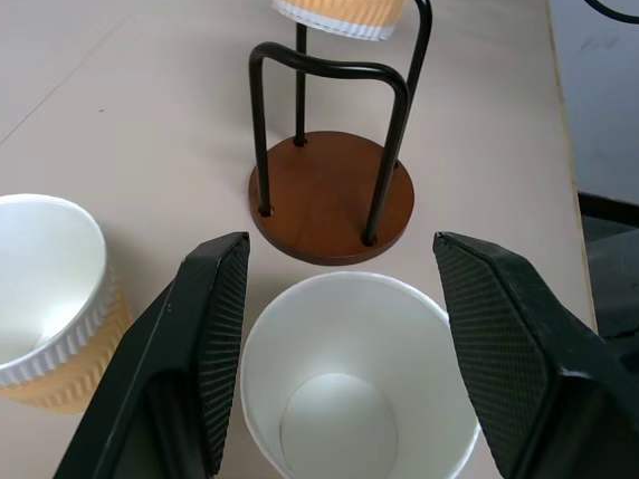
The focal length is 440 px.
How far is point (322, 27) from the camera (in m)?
0.183
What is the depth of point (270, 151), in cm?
29.8
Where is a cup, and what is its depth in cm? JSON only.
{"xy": [35, 317], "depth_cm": 21.4}
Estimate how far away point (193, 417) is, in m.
0.064
